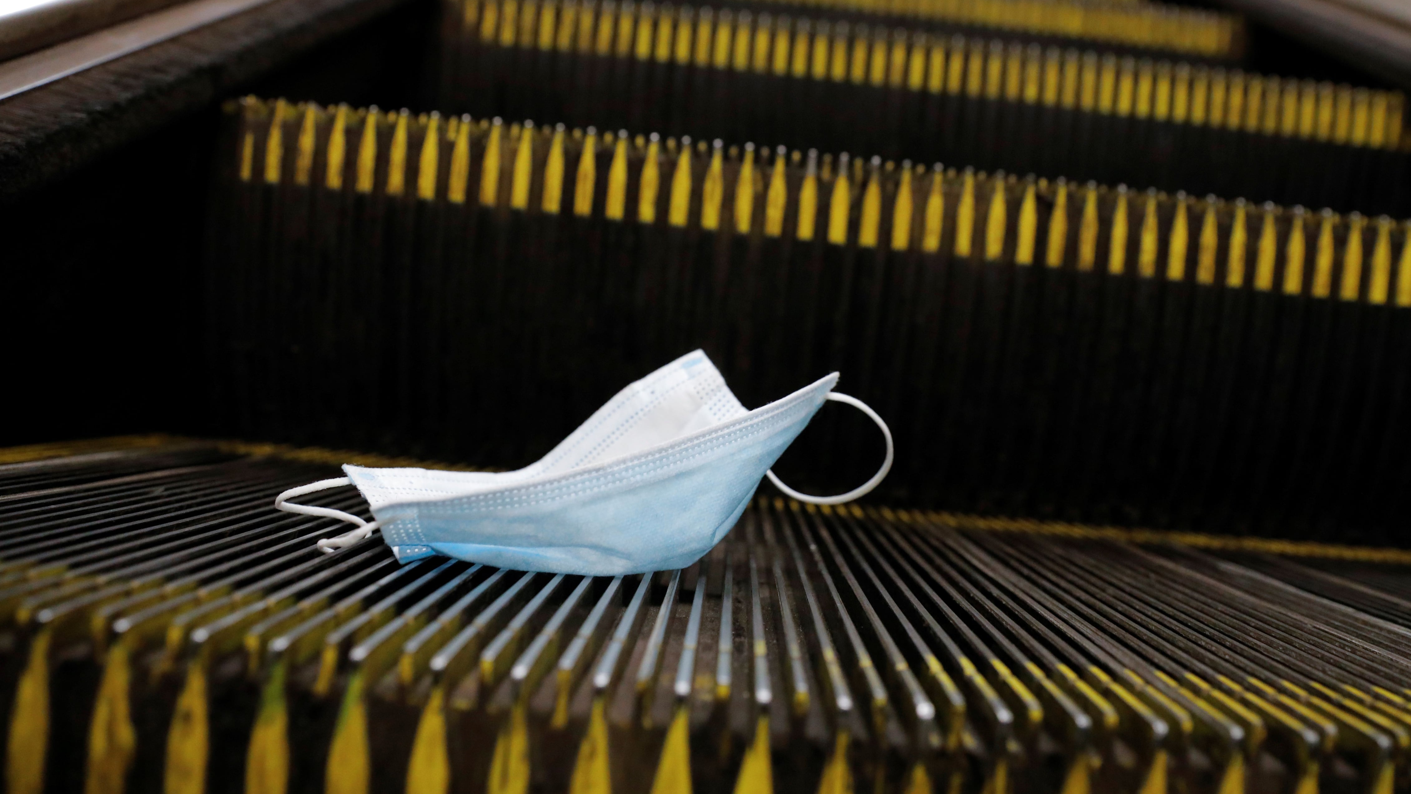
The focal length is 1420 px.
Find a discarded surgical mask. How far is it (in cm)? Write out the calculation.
Location: (600, 481)
Edges: (323, 541), (881, 424)
Apparent size = √((881 - 323)² + (541 - 424)²) = 570 px
Real size ≈ 17.9 cm
Distance = focal length × real size / apparent size = 1420 × 17.9 / 570 = 44.6 cm
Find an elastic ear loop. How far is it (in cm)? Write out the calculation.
Location: (865, 485)
Edges: (807, 503), (884, 423)
Apparent size = √((884 - 807)² + (503 - 423)²) = 111 px
Real size ≈ 3.7 cm
Distance = focal length × real size / apparent size = 1420 × 3.7 / 111 = 47.3 cm
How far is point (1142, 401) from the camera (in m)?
0.635
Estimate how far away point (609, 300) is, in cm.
62.4
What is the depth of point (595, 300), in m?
0.624
